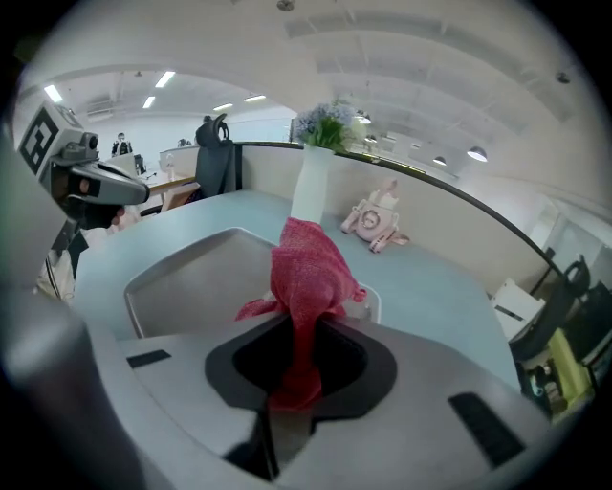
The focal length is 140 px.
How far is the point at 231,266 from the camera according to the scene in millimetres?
170

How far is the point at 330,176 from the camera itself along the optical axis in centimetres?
54.2

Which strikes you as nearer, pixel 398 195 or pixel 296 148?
pixel 398 195

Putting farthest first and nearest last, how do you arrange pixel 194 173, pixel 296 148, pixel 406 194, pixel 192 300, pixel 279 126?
pixel 279 126
pixel 194 173
pixel 296 148
pixel 406 194
pixel 192 300

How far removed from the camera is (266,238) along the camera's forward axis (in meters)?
0.374

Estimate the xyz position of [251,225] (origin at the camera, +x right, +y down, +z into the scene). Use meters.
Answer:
(-0.166, -0.045, 0.421)

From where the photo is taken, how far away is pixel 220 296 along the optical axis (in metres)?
0.132

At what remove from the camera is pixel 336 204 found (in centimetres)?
57.6

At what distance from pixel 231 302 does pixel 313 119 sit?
34.0 centimetres

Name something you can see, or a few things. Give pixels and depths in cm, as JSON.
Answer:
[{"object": "cloth", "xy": [308, 278], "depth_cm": 9.8}, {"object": "box", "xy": [186, 288], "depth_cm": 12.7}]

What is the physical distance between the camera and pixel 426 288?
11.82 inches

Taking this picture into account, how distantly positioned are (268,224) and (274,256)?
349 mm

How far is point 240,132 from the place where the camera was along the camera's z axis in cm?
437.1

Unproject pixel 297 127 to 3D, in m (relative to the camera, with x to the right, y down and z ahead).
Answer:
(-0.018, -0.244, 0.266)

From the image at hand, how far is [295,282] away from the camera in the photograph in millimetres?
99

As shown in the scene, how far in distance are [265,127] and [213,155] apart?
16.719 feet

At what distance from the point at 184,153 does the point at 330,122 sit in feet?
4.664

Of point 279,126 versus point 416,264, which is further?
point 279,126
